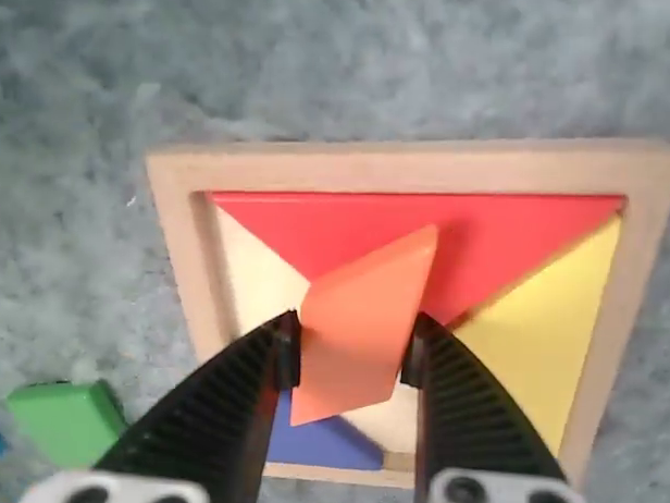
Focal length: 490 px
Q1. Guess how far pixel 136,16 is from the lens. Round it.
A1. 4 inches

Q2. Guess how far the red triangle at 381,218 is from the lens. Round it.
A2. 5 inches

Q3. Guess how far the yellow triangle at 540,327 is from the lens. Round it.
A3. 5 inches

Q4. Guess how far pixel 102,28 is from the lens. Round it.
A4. 4 inches

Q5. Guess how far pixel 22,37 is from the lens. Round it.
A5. 5 inches

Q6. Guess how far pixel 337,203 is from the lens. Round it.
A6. 5 inches

